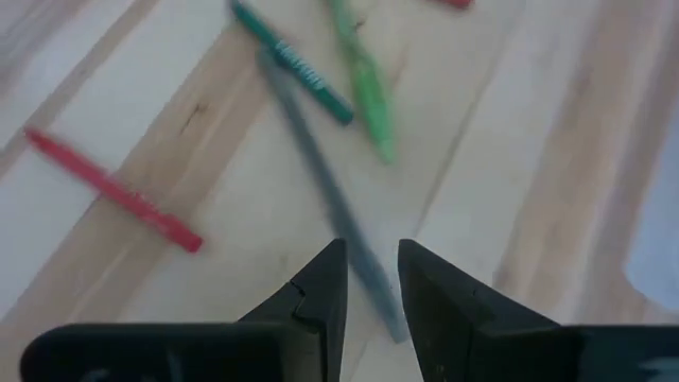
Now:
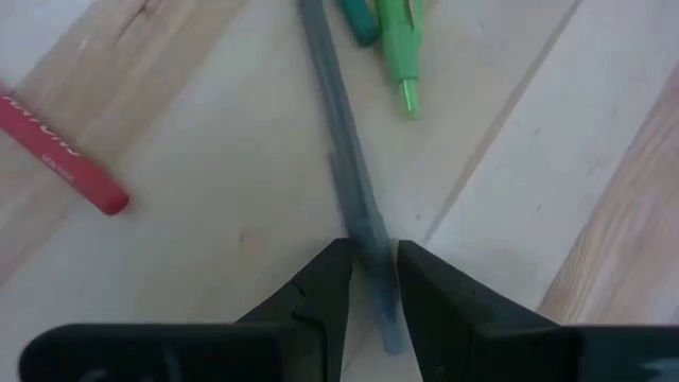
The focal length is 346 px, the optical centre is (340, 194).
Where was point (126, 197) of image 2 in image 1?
[200, 239]
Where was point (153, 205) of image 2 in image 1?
[218, 243]
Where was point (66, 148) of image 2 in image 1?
[157, 209]
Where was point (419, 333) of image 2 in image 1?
on the gripper
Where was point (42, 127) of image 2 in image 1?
[141, 195]
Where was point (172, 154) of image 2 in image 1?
[228, 207]
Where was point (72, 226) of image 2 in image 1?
[164, 263]
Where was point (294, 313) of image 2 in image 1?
on the gripper
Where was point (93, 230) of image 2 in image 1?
[179, 264]
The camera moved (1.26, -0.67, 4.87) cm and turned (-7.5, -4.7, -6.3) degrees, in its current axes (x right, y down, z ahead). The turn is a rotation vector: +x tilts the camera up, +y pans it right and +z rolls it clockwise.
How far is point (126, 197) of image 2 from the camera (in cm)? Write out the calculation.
In image 1: (200, 239)
Lens distortion: small
Corrected for the turn = (200, 239) rotated by (7.5, 4.7, 6.3) degrees = (231, 179)
Parallax in x = 231 - 126 = 105 px
Pixels from centre = 231 - 340 = -109 px
Depth = (focal length * move right - pixels from centre * move ahead) / parallax = (346 * 1.26 - (-109) * 4.87) / 105 = (435.96 - (-530.83)) / 105 = 966.79 / 105 = 9.2 cm
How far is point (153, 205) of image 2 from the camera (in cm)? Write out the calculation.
In image 1: (218, 243)
Lens distortion: small
Corrected for the turn = (218, 243) rotated by (7.5, 4.7, 6.3) degrees = (248, 185)
Parallax in x = 248 - 153 = 95 px
Pixels from centre = 248 - 340 = -92 px
Depth = (focal length * move right - pixels from centre * move ahead) / parallax = (346 * 1.26 - (-92) * 4.87) / 95 = (435.96 - (-448.04)) / 95 = 884 / 95 = 9.3 cm
